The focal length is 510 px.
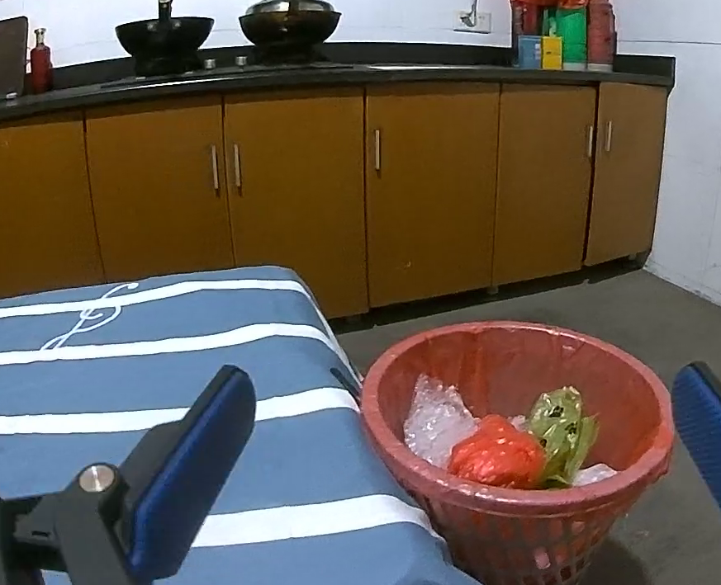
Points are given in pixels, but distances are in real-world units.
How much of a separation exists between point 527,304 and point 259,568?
1489mm

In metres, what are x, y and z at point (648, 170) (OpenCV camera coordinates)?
(1.041, -0.435, 1.594)

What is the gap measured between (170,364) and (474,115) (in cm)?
115.9

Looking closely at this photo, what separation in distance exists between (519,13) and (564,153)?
0.695 meters

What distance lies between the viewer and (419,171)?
138.5 cm

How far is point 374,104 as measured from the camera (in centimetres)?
127.8

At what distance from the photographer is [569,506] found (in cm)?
29.9

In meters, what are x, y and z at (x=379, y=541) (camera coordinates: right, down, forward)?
(0.005, 0.156, 0.292)

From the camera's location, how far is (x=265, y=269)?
712 mm

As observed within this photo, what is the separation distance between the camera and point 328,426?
0.399 meters

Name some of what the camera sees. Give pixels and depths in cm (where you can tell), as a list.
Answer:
- table [96, 394]: 44.0 cm
- bin [642, 452]
- basket [517, 484]

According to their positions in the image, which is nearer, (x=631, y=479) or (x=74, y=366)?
(x=631, y=479)

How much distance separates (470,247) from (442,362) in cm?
104.7

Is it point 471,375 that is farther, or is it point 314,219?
point 314,219

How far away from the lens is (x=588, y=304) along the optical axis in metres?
1.584

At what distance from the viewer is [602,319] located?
1.479 meters

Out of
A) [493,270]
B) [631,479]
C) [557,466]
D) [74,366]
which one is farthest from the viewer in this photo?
[493,270]

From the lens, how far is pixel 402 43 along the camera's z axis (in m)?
1.750
